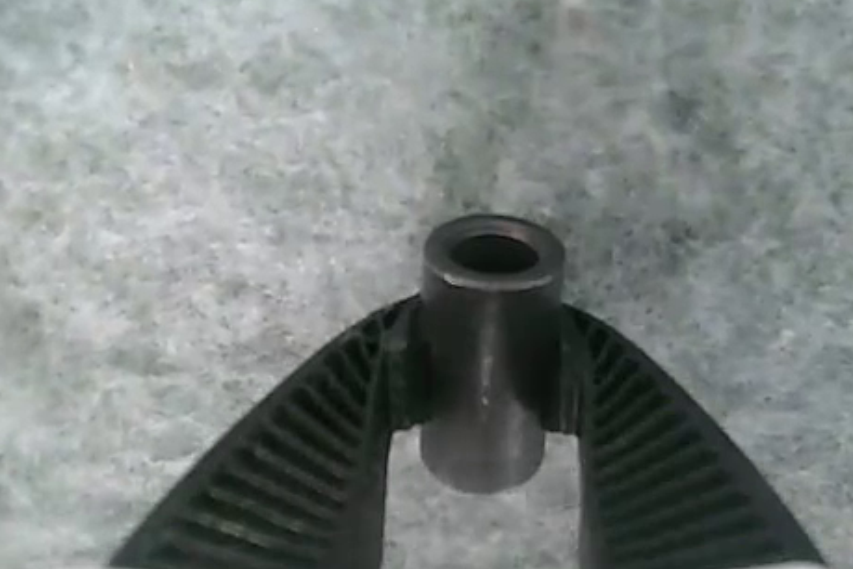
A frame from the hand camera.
Looking at the dark sleeve at 491,305, how wide is it? I need it in millimetres. Number only. 21
What is the longest measurement of the dark sleeve at 491,305? I need it in millimetres. Number only. 39
Tell me the distance from the camera to the dark sleeve at 491,305. I need it in millimetres. Number only. 106
